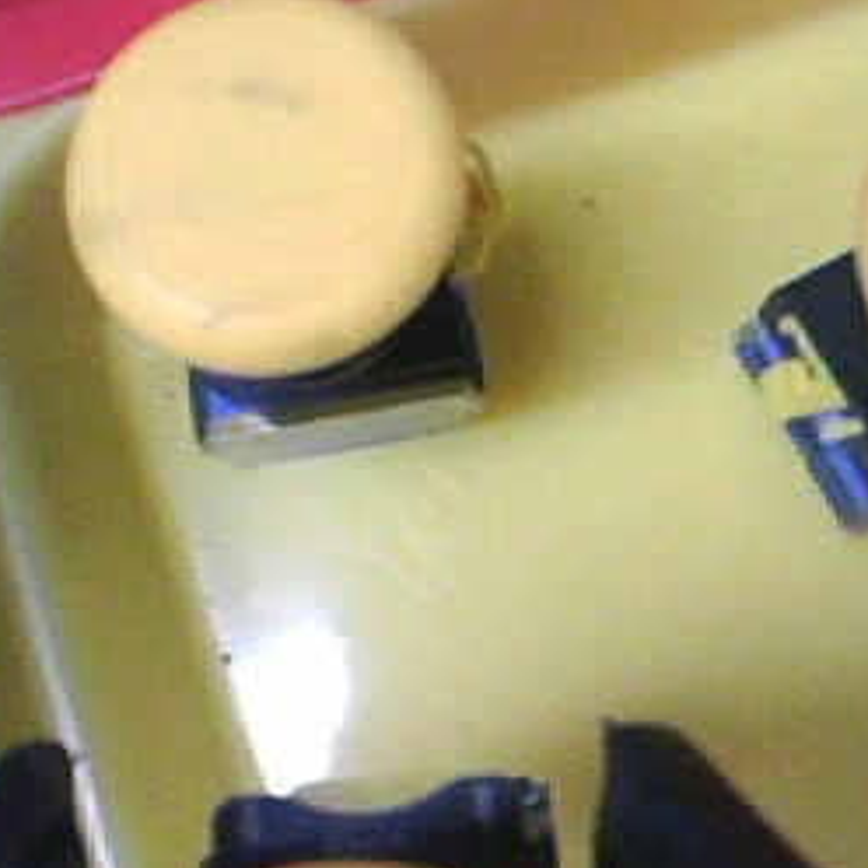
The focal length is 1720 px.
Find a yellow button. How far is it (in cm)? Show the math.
Location: (267, 152)
Edge pixels: (126, 321), (403, 44)
Size in the image = √((403 − 126)² + (321 − 44)²) = 392 px
Real size ≈ 3.7 cm
Depth = focal length × real size / size in the image = 1720 × 3.7 / 392 = 16.2 cm
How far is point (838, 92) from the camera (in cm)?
23.5
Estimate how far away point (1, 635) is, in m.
0.198
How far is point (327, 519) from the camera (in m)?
0.229
